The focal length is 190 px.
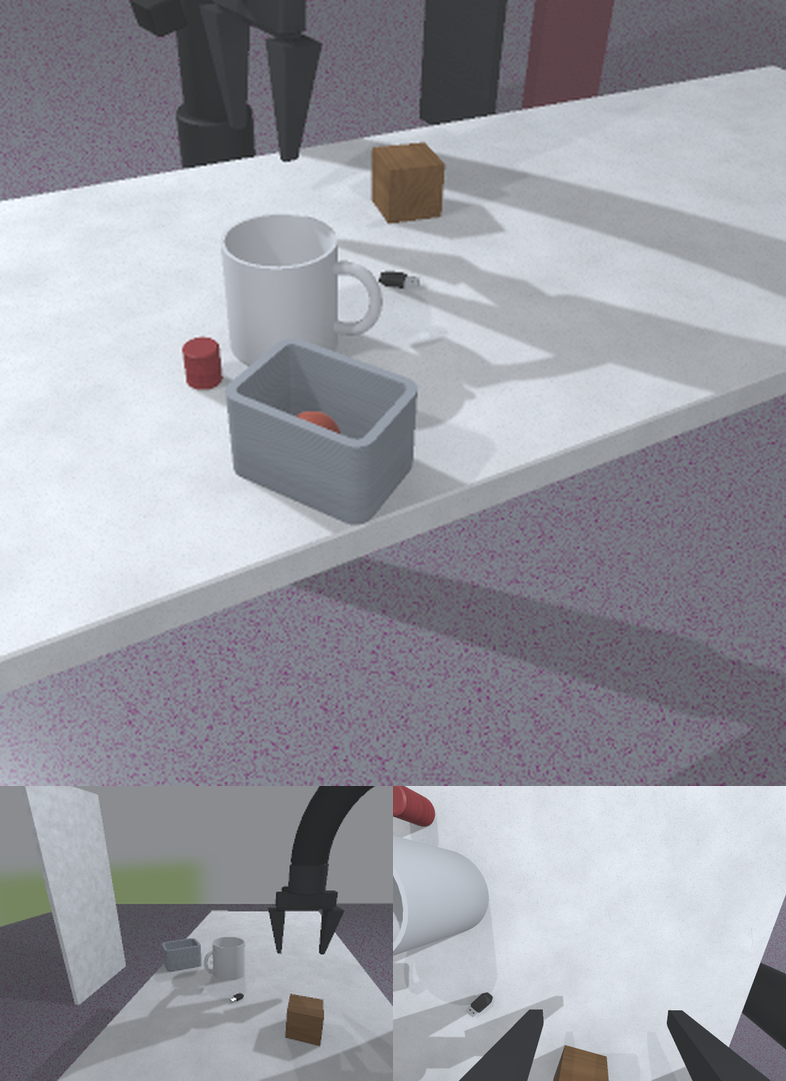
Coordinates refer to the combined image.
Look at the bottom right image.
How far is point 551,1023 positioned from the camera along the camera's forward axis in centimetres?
23.6

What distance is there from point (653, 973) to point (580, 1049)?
13.5cm

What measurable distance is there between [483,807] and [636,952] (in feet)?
0.690

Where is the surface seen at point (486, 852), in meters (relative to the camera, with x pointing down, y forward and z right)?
(-0.081, 0.191, -0.103)

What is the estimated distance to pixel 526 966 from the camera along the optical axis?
0.717ft

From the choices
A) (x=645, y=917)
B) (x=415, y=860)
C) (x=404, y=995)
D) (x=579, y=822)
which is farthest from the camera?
(x=404, y=995)

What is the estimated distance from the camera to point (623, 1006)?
9.00 inches

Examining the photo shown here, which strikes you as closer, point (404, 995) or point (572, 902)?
point (572, 902)

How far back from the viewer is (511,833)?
18.6 cm

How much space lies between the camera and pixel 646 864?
19.1 centimetres

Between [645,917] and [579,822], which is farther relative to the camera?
[645,917]

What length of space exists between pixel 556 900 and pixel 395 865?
0.119m

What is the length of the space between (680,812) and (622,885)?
84 mm

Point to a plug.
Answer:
(479, 1004)

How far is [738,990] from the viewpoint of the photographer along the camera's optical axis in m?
0.222

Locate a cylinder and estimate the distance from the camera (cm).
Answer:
[412, 807], 16.0 cm

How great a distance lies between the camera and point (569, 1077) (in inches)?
8.04

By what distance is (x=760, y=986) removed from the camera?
27.9 cm

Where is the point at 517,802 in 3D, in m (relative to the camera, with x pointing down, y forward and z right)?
(-0.124, 0.180, -0.068)
